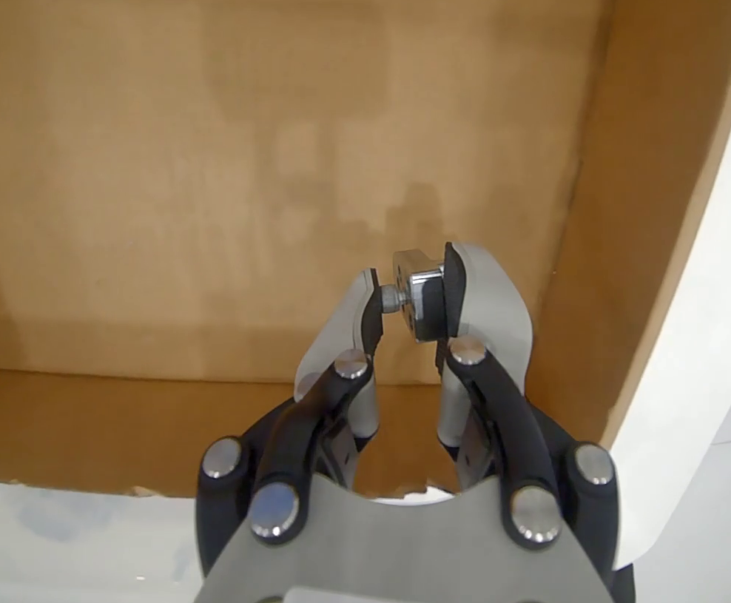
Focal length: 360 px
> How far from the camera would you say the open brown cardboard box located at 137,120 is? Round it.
14cm
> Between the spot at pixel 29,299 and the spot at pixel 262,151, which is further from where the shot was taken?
the spot at pixel 29,299
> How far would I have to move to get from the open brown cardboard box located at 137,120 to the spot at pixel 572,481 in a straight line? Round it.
18cm
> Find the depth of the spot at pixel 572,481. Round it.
7cm
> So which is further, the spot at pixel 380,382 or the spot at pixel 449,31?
the spot at pixel 380,382
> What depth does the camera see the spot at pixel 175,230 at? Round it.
16cm
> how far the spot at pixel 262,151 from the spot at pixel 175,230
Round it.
5cm
